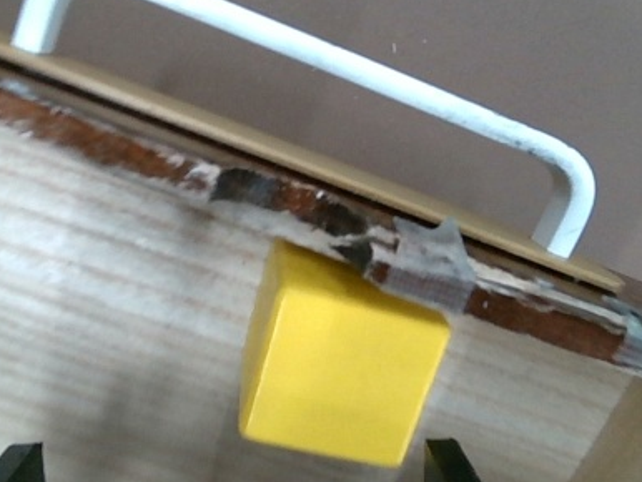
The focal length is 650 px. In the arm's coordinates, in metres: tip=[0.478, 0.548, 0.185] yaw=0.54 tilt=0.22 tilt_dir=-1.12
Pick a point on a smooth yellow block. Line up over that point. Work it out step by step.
Smooth yellow block: pixel (343, 356)
Spot straight below the gripper: (239, 423)
Offset right in the picture ≈ 0.028 m
Offset up in the picture ≈ 0.022 m
Picture right, in the arm's axes = (cos(yaw), sin(yaw)) = (cos(0.54), sin(0.54)) = (0.858, 0.514)
Picture up, in the arm's axes = (-sin(yaw), cos(yaw)) = (-0.514, 0.858)
Move = offset right × picture right + offset up × picture up = 0.028 × (0.858, 0.514) + 0.022 × (-0.514, 0.858) = (0.013, 0.033) m
New position = tip + move = (0.478, 0.548) + (0.013, 0.033) = (0.491, 0.581) m
Distance to move = √(0.013² + 0.033²) = 0.035 m
Lined up already (within 0.02 m)? 0.035 ≥ 0.02, so no
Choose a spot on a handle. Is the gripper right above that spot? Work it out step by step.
Handle: pixel (44, 9)
Spot straight below the gripper: (239, 423)
Offset right in the picture ≈ -0.047 m
Offset up in the picture ≈ 0.107 m
Picture right, in the arm's axes = (cos(yaw), sin(yaw)) = (cos(0.54), sin(0.54)) = (0.858, 0.514)
Picture up, in the arm's axes = (-sin(yaw), cos(yaw)) = (-0.514, 0.858)
Move = offset right × picture right + offset up × picture up = -0.047 × (0.858, 0.514) + 0.107 × (-0.514, 0.858) = (-0.095, 0.068) m
New position = tip + move = (0.478, 0.548) + (-0.095, 0.068) = (0.383, 0.616) m
Distance to move = √((-0.095)² + 0.068²) = 0.117 m
Lined up (within 0.02 m)? 0.117 ≥ 0.02, so no
